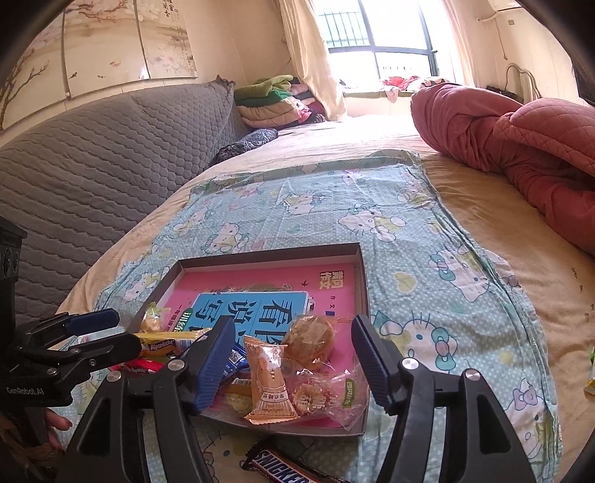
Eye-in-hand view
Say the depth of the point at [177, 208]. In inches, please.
26 in
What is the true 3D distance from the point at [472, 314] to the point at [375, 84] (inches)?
129 in
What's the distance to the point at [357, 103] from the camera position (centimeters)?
216 cm
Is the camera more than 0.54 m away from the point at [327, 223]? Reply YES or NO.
NO
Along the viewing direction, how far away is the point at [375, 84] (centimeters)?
224 cm
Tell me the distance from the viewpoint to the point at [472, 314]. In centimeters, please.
20 cm
